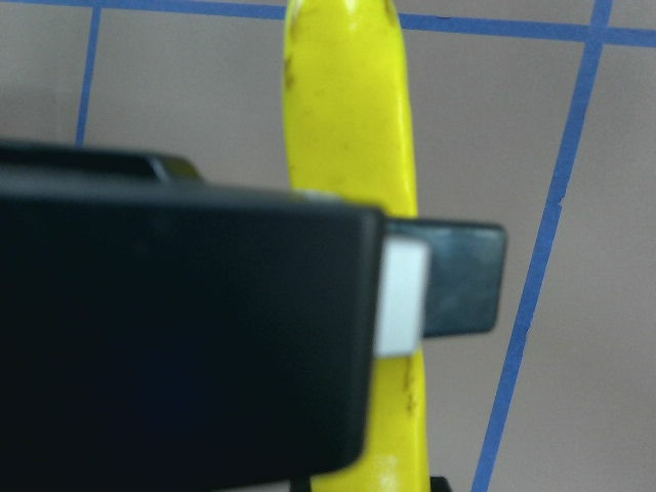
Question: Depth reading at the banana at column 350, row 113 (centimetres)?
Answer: Looking through the camera, the banana at column 350, row 113 is about 12.3 cm away.

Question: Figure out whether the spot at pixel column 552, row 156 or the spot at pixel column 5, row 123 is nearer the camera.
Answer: Of the spot at pixel column 5, row 123 and the spot at pixel column 552, row 156, nearest the camera position is the spot at pixel column 552, row 156.

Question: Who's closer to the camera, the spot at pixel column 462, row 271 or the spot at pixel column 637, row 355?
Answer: For the spot at pixel column 462, row 271 versus the spot at pixel column 637, row 355, closer to the camera is the spot at pixel column 462, row 271.

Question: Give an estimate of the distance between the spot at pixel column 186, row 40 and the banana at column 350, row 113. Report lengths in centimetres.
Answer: The banana at column 350, row 113 lies at a distance from the spot at pixel column 186, row 40 of about 32.2 cm.

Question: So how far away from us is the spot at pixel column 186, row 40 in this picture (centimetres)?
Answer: From where the picture was taken, the spot at pixel column 186, row 40 is about 38.9 cm away.

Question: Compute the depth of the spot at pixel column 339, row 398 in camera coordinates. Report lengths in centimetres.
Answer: The spot at pixel column 339, row 398 has a depth from the camera of 6.7 cm.

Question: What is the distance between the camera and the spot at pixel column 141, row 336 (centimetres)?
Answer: The camera is separated from the spot at pixel column 141, row 336 by 5.5 cm.

